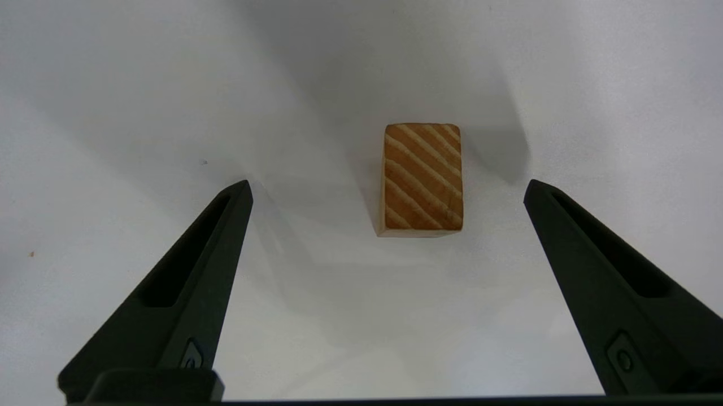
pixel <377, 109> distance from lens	117 millimetres
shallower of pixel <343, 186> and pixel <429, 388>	pixel <343, 186>
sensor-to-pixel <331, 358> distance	198 millimetres
